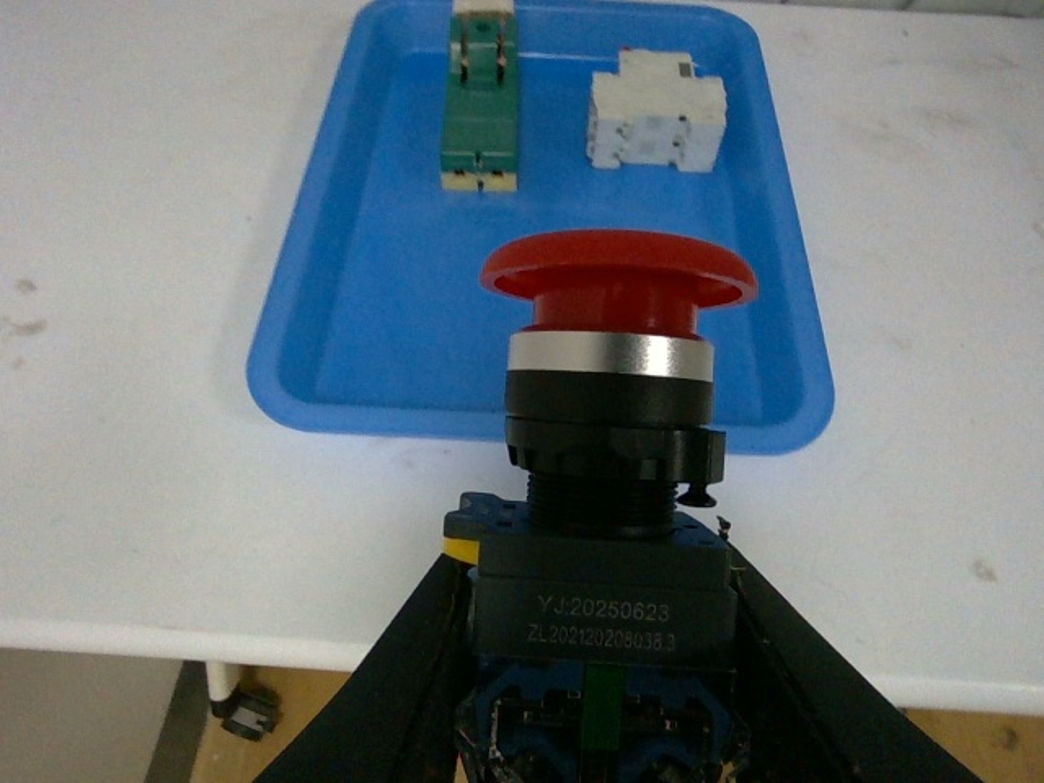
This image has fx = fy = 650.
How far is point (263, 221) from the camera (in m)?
0.38
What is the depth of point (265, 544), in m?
0.28
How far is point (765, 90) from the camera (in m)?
0.40
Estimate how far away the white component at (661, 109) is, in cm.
37.6
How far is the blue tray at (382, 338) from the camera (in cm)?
33.8
